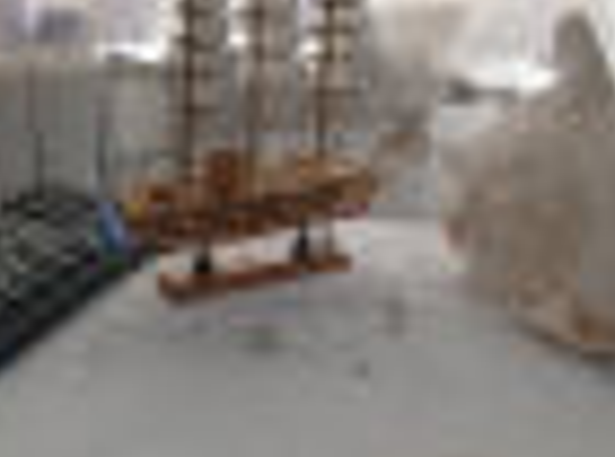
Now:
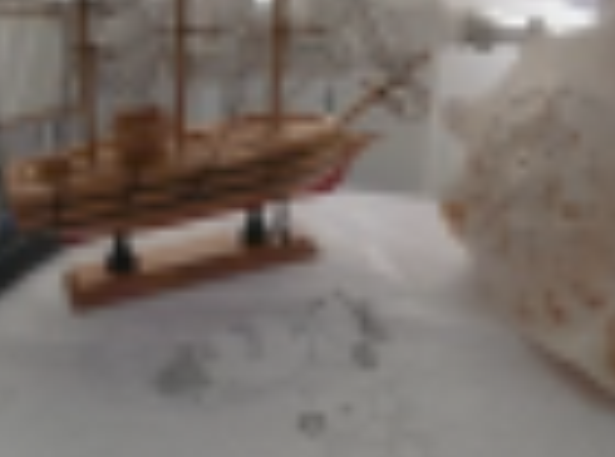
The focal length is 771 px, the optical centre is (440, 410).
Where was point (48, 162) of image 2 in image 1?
[155, 189]
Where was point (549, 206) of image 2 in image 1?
[523, 219]
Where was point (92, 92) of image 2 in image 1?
[192, 137]
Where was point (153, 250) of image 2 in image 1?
[228, 259]
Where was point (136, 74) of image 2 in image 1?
[227, 125]
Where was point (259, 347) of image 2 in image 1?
[315, 324]
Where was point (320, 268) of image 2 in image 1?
[352, 273]
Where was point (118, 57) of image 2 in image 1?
[215, 112]
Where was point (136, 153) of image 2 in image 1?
[221, 184]
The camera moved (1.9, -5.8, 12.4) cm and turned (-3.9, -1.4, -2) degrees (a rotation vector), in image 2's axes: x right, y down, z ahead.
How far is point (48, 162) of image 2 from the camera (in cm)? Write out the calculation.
Same point in image 1: (155, 189)
Lens distortion: too large to triangulate
Depth by eye ≈ 29.5 cm
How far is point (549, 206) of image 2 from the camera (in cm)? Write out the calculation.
Same point in image 1: (523, 219)
Lens distortion: too large to triangulate
Depth by eye ≈ 32.9 cm
